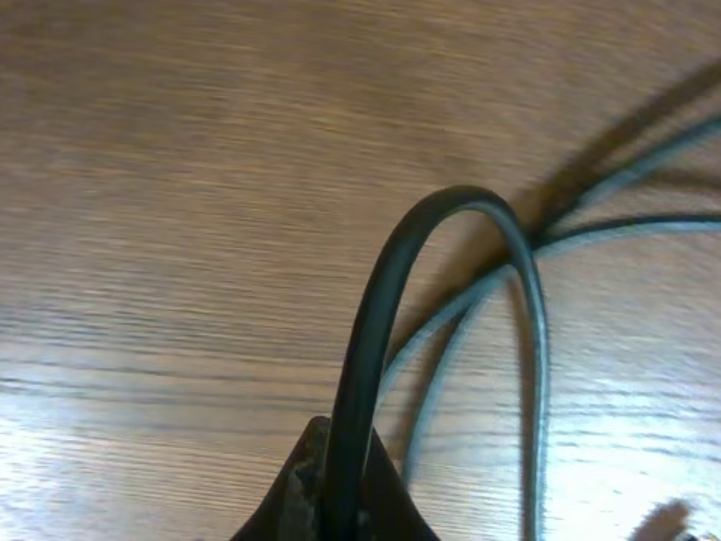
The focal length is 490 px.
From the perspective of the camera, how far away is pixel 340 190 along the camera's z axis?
157 mm

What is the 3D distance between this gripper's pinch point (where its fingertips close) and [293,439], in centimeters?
9.0

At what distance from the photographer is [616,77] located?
0.496ft

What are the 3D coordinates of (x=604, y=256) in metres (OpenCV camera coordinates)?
(0.082, -0.005, 0.164)

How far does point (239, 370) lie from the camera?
0.560 ft

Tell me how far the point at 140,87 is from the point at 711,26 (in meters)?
0.175

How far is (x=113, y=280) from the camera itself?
0.162 meters

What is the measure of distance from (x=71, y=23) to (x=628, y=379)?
21.7cm

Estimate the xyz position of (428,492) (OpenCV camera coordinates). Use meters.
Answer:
(0.026, 0.084, 0.184)

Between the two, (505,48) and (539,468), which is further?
(539,468)

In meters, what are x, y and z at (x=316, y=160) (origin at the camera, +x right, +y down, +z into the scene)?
(-0.014, -0.035, 0.155)

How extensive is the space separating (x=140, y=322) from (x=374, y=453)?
0.389ft

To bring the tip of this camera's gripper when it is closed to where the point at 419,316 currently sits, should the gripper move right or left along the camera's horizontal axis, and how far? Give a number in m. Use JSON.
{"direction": "right", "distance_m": 0.023}

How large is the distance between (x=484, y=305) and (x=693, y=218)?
74 millimetres

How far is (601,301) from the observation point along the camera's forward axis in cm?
16.8

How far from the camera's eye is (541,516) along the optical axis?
0.617 ft

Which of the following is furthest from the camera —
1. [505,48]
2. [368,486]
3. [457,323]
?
[457,323]

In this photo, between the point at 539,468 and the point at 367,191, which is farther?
the point at 539,468

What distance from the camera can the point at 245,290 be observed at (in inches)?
6.46

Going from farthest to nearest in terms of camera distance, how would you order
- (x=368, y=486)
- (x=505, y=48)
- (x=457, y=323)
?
1. (x=457, y=323)
2. (x=505, y=48)
3. (x=368, y=486)

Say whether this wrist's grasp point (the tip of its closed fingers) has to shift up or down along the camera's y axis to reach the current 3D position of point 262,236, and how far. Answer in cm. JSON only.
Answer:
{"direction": "up", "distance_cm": 4.5}

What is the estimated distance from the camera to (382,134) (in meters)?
0.153

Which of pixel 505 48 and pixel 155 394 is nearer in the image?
pixel 505 48

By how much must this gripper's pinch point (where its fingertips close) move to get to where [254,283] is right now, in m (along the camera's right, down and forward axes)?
(-0.033, -0.030, 0.068)

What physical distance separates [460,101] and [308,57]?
1.91 inches

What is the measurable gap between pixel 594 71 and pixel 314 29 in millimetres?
87

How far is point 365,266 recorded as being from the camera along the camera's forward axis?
16.3cm
